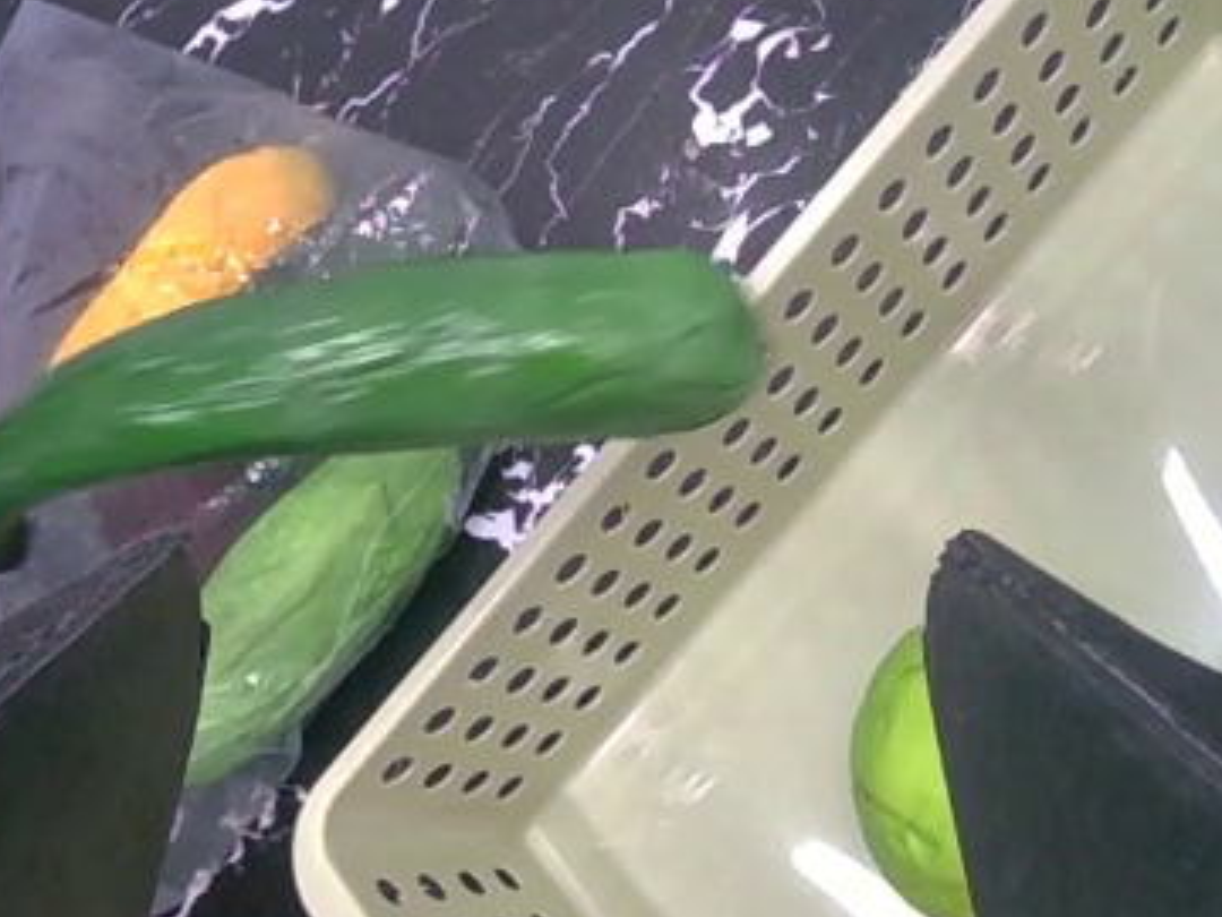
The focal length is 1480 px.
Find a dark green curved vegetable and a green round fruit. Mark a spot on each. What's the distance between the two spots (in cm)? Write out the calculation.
Dark green curved vegetable: pixel (551, 344), depth ≈ 22.0 cm
Green round fruit: pixel (891, 745), depth ≈ 28.3 cm
Gap across the image ≈ 9.9 cm
Depth gap = 28.3 - 22.0 = 6.3 cm
Distance = sqrt(gap across the image^2 + depth gap^2) = sqrt(9.9^2 + 6.3^2) = 11.7 cm
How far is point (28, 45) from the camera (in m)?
0.497
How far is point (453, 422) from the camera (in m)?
0.224
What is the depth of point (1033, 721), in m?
0.113
